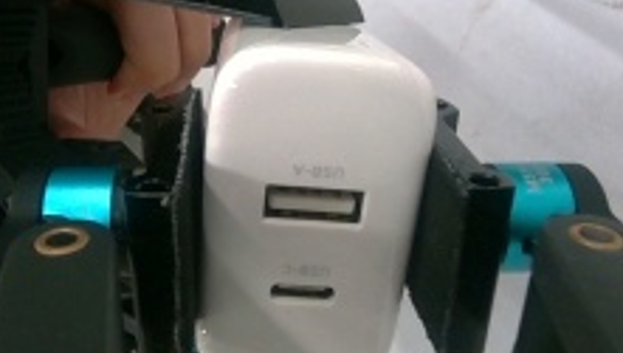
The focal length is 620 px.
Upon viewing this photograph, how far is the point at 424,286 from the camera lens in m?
0.09

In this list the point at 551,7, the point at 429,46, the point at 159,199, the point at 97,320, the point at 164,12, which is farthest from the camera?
the point at 429,46

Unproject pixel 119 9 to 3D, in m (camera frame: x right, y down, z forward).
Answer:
(-0.056, -0.049, 0.174)

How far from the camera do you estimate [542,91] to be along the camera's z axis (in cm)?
19.4

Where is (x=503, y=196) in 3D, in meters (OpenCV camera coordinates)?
(0.023, 0.002, 0.079)

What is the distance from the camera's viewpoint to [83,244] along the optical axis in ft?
0.22

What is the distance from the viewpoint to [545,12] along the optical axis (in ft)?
0.67

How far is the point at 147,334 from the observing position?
0.09 meters

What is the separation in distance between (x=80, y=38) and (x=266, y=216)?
0.12 meters

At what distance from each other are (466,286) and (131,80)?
13.6cm

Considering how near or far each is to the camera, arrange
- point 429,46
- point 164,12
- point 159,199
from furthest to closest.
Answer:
1. point 429,46
2. point 164,12
3. point 159,199

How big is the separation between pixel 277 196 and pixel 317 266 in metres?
0.01

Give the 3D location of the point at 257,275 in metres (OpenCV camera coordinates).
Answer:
(-0.008, 0.014, 0.088)

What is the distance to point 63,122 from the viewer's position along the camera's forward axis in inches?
7.20

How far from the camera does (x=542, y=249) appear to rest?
77mm

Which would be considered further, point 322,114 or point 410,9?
point 410,9

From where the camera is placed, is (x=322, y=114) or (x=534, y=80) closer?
(x=322, y=114)

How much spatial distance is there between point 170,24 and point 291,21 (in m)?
0.10

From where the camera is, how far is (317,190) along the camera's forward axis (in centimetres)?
8.3

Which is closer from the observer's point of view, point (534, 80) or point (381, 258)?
point (381, 258)

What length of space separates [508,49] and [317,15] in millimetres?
129

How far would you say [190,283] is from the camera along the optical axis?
84 mm
